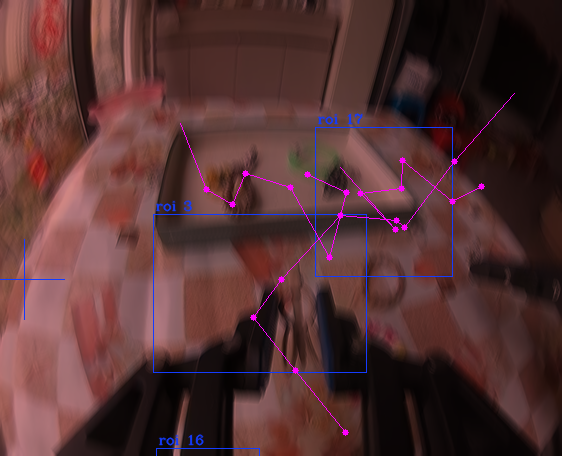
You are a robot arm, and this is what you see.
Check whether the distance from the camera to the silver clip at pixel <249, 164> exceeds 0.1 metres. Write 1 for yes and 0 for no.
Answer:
1
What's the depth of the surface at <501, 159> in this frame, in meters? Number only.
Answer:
2.035
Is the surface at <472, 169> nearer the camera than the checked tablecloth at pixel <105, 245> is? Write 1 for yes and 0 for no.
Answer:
0
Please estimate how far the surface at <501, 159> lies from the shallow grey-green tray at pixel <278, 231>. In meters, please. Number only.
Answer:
3.284
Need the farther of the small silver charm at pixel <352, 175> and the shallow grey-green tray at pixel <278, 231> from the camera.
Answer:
small silver charm
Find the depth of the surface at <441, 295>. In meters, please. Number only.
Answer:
0.222
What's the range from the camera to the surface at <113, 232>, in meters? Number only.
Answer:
0.228
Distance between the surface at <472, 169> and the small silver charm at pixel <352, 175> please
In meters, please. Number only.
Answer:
2.314
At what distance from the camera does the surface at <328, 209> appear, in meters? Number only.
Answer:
0.290
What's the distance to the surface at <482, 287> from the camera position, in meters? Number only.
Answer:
0.231
